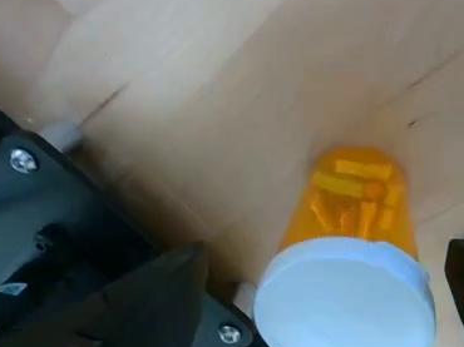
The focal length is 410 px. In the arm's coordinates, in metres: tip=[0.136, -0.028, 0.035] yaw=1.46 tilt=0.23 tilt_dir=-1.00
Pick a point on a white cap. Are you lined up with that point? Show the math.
White cap: at (342, 307)
Spot straight below the gripper: (324, 262)
Gap right in the picture: about 0.006 m
Gap up in the picture: about -0.005 m
Picture right, in the arm's axes = (cos(yaw), sin(yaw)) = (cos(1.46), sin(1.46)) = (0.111, 0.994)
Picture up, in the arm's axes = (-sin(yaw), cos(yaw)) = (-0.994, 0.111)
Move = gap right * picture right + gap up * picture up = 0.006 * (0.111, 0.994) + (-0.005) * (-0.994, 0.111) = (0.006, 0.005) m
New position = tip + move = (0.136, -0.028) + (0.006, 0.005) = (0.142, -0.023) m
Length of the move = sqrt(0.006^2 + 0.005^2) = 0.008 m
Lined up (within 0.02 m)? 0.008 < 0.02, so yes
